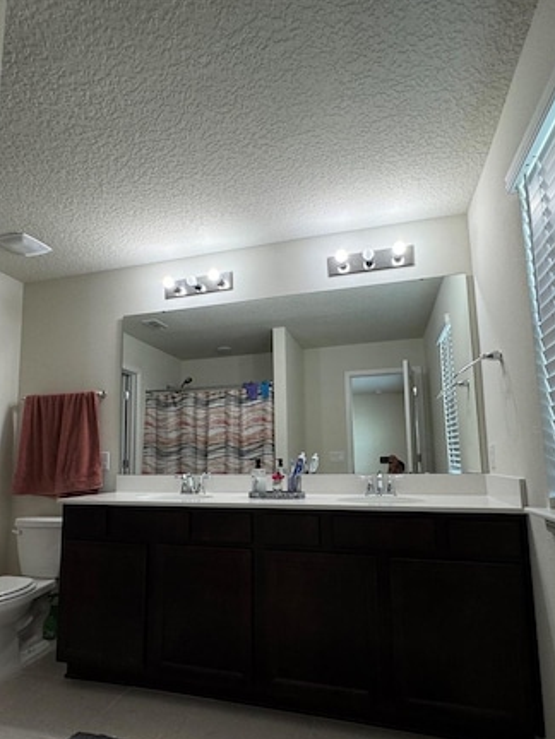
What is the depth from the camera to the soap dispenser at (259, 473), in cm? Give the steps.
Edges: (258, 458), (259, 493)
Real span across the view ≈ 19.5 cm
Apparent span = √((259 − 258)² + (493 − 458)²) = 35 px
Focal length ≈ 420 px
Depth = focal length × real span ÷ apparent span = 420 × 19.5 ÷ 35 = 234.0 cm
